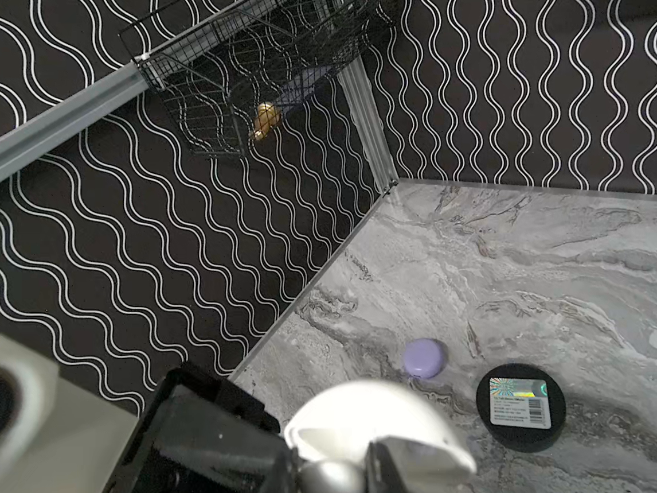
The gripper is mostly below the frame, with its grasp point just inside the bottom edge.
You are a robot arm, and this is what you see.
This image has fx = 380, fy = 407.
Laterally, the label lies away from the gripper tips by 183 millimetres right.
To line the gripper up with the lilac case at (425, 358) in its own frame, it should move 108 millimetres right and 235 millimetres down.
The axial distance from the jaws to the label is 211 millimetres.
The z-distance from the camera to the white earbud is 87 millimetres.
